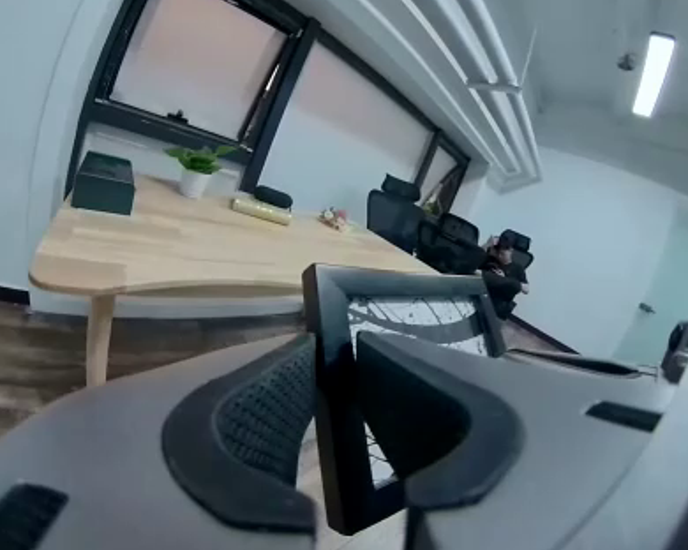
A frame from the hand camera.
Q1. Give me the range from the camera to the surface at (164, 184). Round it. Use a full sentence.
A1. The estimated depth of the surface at (164, 184) from the camera is 32 inches.

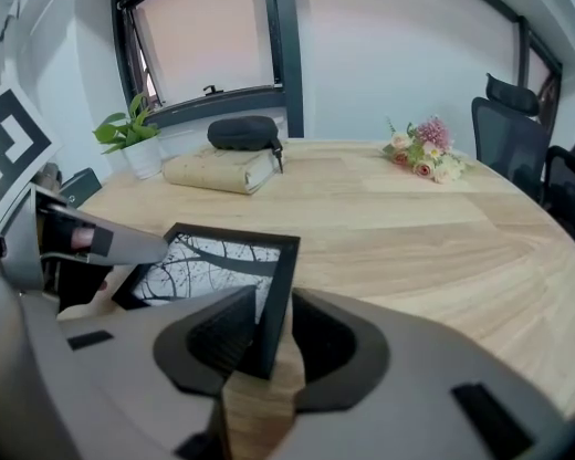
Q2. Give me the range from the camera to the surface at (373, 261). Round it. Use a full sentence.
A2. The estimated depth of the surface at (373, 261) from the camera is 6 inches.

